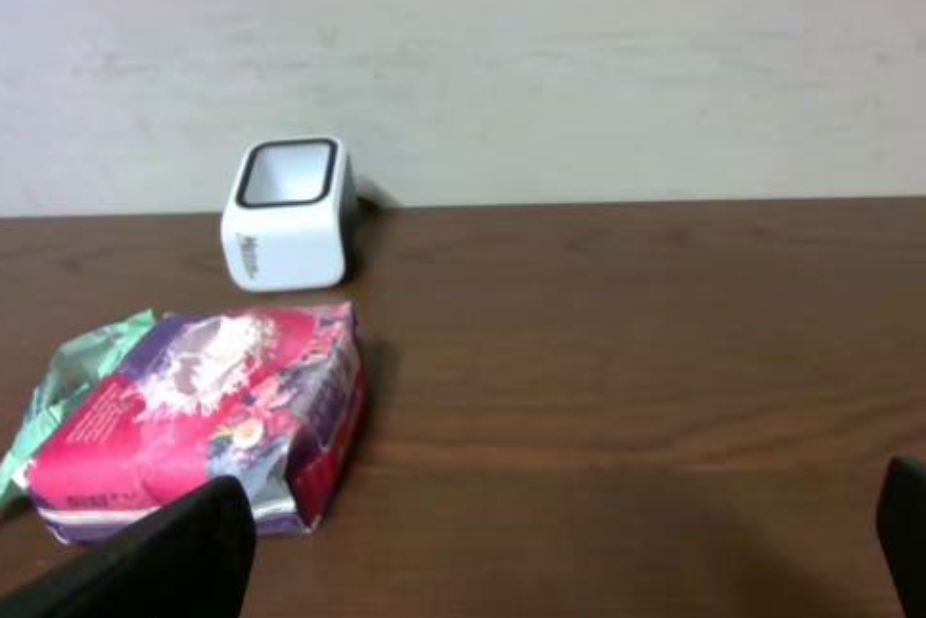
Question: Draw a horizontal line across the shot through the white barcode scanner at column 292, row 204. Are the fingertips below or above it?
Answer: below

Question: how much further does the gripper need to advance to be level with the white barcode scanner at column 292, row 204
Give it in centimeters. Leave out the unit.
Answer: 38.1

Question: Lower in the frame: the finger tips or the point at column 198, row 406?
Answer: the finger tips

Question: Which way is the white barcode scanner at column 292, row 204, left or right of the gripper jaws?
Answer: left

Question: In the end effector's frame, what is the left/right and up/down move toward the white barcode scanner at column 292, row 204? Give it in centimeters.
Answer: left: 19.8, down: 5.8

